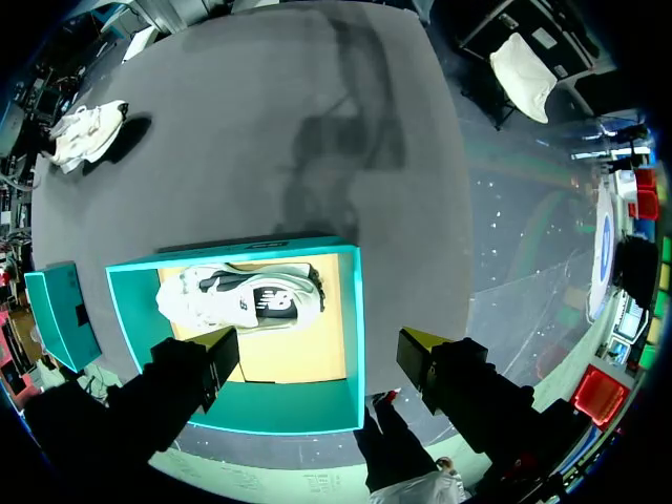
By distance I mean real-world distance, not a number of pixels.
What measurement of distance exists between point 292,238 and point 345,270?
0.115m

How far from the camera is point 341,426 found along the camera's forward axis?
0.275 meters

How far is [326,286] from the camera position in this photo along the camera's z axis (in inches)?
14.86

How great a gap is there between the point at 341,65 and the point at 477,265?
4.446ft

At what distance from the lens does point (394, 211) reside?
1.220 ft

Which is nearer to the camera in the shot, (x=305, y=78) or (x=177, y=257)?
(x=177, y=257)

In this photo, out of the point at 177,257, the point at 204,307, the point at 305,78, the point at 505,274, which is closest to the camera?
the point at 177,257

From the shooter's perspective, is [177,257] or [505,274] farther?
[505,274]

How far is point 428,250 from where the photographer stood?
38.7 cm

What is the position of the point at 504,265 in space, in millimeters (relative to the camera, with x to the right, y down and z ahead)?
(1270, 100, 1226)

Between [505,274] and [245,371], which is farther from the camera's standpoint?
[505,274]

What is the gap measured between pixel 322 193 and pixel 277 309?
0.650 feet

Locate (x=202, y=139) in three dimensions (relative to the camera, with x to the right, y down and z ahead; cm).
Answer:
(-23.4, -20.8, 32.6)

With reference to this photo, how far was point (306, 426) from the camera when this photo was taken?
0.915 feet

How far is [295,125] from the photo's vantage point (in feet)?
1.112

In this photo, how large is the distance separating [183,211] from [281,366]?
35.0 cm

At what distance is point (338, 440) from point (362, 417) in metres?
1.569

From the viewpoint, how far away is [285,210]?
35.7 centimetres

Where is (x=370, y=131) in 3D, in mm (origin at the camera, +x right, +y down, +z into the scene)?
(75, -212, 350)

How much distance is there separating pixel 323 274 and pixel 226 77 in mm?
441

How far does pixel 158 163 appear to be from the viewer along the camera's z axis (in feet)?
1.058

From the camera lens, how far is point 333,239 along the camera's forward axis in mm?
300

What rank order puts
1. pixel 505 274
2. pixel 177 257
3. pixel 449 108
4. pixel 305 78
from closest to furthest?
1. pixel 177 257
2. pixel 305 78
3. pixel 449 108
4. pixel 505 274
